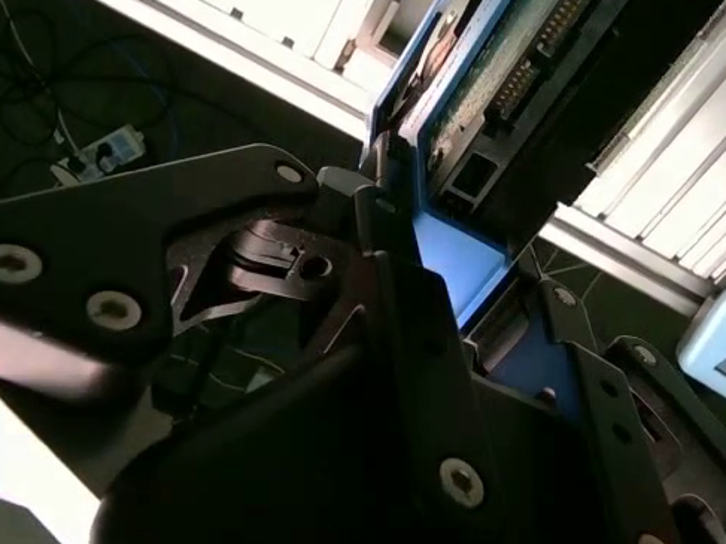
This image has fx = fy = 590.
Question: How far apart are the disk seen at (537, 21) and the blue side rail seen at (453, 267) in real space, point to point? (in mm) Tell me briefly.
Answer: Roughly 55 millimetres.

Question: Which is closer to where the photo was taken from, point (422, 452) or point (577, 373)? Tell me briefly.
Answer: Going with point (422, 452).

Question: Are the camera and the disk seen at (537, 21) separated by more than 90 millimetres? Write 1 for yes and 0 for no.
Answer: 1

Question: Point (216, 108) closer than the blue side rail seen at (453, 267)? Write 1 for yes and 0 for no.
Answer: 0

Question: Find which of point (315, 58) and point (576, 79) lies farther from the camera. Tell me briefly.
Answer: Looks like point (315, 58).

